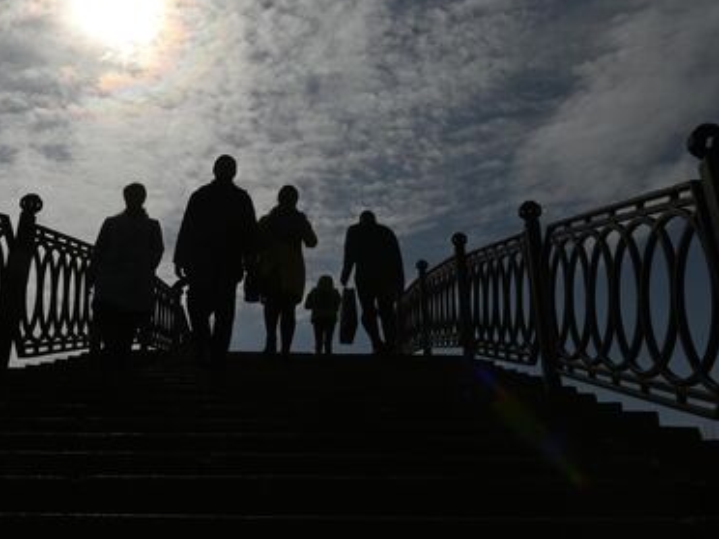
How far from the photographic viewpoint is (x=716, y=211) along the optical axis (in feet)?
11.8

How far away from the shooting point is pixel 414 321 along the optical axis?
507 inches

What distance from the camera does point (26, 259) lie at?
6066mm

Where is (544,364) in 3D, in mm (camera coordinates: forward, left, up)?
(5575, -1416, -732)

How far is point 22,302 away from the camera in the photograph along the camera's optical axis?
5978 millimetres

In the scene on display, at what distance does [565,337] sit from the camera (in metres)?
5.30

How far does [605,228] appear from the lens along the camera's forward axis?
4.71 metres

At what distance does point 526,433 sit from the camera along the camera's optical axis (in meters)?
4.19

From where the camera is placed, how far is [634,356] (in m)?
4.31

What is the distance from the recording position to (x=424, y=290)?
458 inches

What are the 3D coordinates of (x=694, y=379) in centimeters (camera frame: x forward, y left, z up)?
(376, -171, -56)
